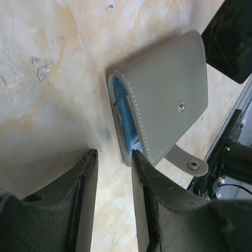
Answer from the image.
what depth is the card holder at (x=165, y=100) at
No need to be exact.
6 inches.
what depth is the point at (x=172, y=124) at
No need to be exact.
7 inches.
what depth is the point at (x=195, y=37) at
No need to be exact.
7 inches.
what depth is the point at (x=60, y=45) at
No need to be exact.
4 inches.
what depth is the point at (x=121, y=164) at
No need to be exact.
7 inches.
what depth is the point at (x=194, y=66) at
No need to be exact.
7 inches.
